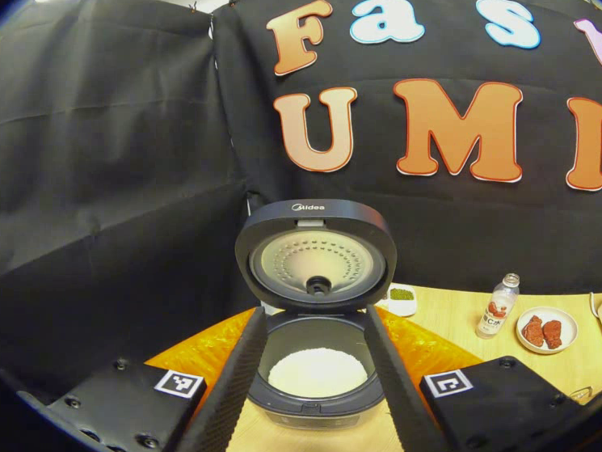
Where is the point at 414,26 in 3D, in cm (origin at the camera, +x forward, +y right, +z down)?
(46.2, 31.9, -63.5)

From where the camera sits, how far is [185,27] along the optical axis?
2.378ft

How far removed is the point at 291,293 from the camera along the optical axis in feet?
1.442

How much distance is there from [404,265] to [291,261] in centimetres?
52.8

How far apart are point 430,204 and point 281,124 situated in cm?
61.4

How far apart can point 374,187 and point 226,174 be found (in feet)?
1.966

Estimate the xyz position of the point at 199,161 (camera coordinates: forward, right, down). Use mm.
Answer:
(888, -382, -269)

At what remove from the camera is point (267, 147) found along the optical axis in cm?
100.4

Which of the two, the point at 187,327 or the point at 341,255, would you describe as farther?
the point at 187,327

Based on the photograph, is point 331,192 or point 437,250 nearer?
point 437,250

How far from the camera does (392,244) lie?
0.994 ft

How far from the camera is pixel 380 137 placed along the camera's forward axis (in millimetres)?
678

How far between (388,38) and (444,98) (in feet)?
0.890

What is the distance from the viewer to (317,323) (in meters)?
0.434

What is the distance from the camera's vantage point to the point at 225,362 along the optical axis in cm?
9.4

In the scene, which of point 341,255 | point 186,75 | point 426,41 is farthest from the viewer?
point 186,75

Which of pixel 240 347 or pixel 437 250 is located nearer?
pixel 240 347

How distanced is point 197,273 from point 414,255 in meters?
0.774

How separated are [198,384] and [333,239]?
0.273 metres

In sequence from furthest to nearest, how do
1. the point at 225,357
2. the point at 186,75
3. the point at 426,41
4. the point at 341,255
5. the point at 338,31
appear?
the point at 186,75, the point at 338,31, the point at 426,41, the point at 341,255, the point at 225,357

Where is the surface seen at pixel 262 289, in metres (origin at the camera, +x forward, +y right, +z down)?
(0.424, -0.066, 0.124)

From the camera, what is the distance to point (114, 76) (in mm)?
526

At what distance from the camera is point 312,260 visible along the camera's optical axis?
375 millimetres
